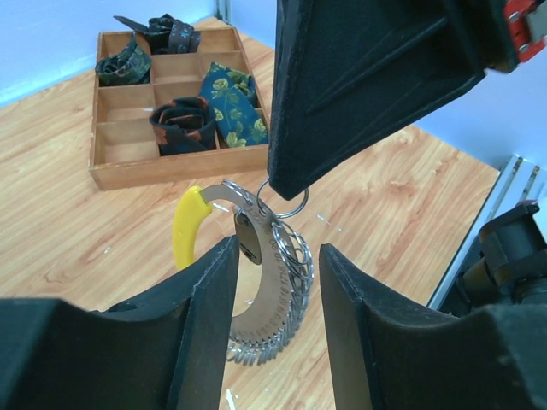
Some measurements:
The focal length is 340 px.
Along the camera's viewing axis, the spot at pixel x=420, y=172 is 21.8 inches out.
From the spot at pixel x=420, y=172 to the spot at pixel x=451, y=256 it is 6.1 inches.
Between the spot at pixel x=115, y=263 and the spot at pixel x=245, y=175, the object deeper in the scene is the spot at pixel x=245, y=175.
The distance separating the spot at pixel x=245, y=175 and the spot at pixel x=354, y=315 is roughly 17.7 inches.
Measured point to point, the spot at pixel x=320, y=115 and the spot at pixel x=367, y=130 are 0.7 inches apart.
